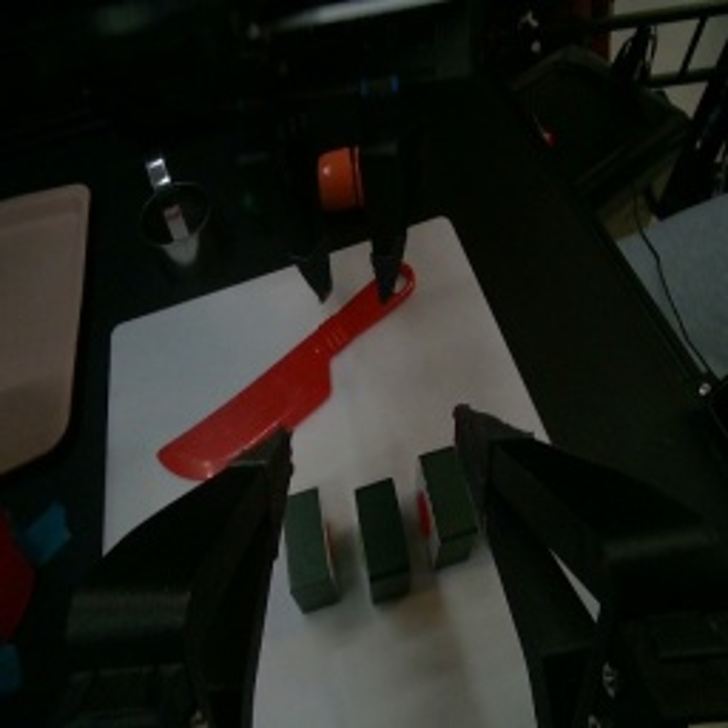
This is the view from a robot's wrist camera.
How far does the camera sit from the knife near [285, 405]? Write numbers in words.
Eleven inches
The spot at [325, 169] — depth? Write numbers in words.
Thirteen inches
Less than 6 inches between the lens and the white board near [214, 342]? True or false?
False
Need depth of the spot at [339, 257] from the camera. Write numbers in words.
Thirteen inches
